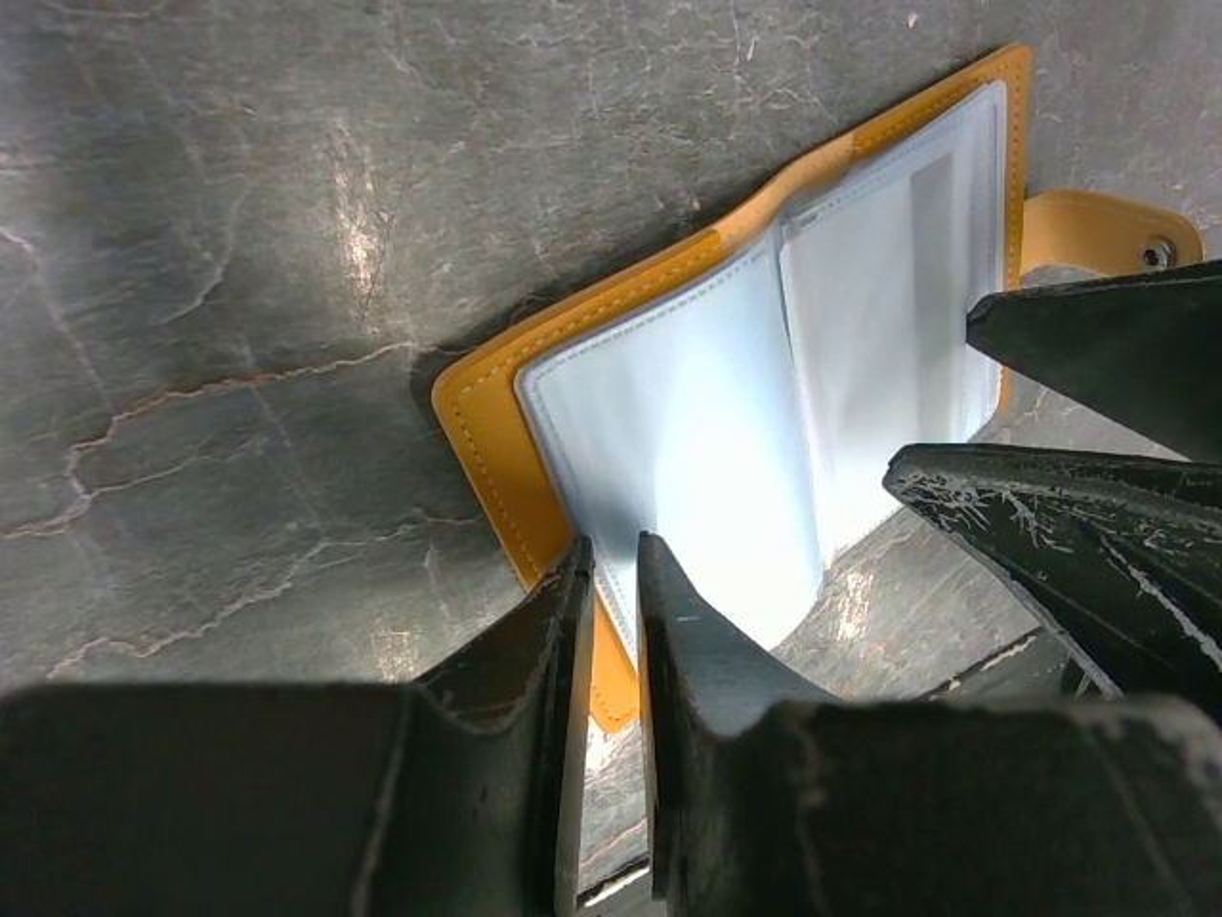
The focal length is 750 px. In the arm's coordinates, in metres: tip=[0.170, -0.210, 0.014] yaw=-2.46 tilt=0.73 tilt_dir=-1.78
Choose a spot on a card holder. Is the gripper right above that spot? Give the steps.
Card holder: pixel (487, 430)
Spot straight below the gripper: (588, 541)
Error right in the image ≈ -0.023 m
Error up in the image ≈ 0.032 m
Image right, in the arm's axes = (cos(yaw), sin(yaw)) = (cos(-2.46), sin(-2.46)) = (-0.777, -0.630)
Image up, in the arm's axes = (-sin(yaw), cos(yaw)) = (0.630, -0.777)
Move = error right × image right + error up × image up = -0.023 × (-0.777, -0.630) + 0.032 × (0.630, -0.777) = (0.038, -0.010) m
Target = tip + move = (0.170, -0.210) + (0.038, -0.010) = (0.208, -0.220) m
Distance to move = √(0.038² + (-0.010)²) = 0.039 m
Lined up (within 0.02 m)? 0.039 ≥ 0.02, so no
